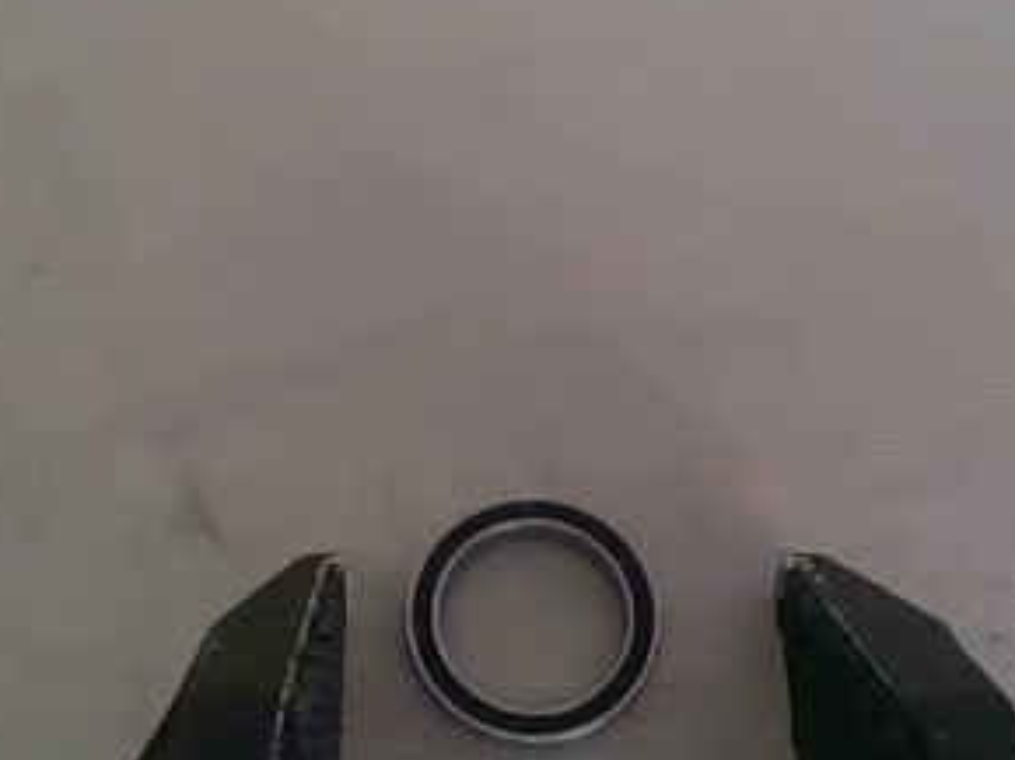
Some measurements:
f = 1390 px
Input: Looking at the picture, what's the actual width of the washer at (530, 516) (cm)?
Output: About 1.9 cm
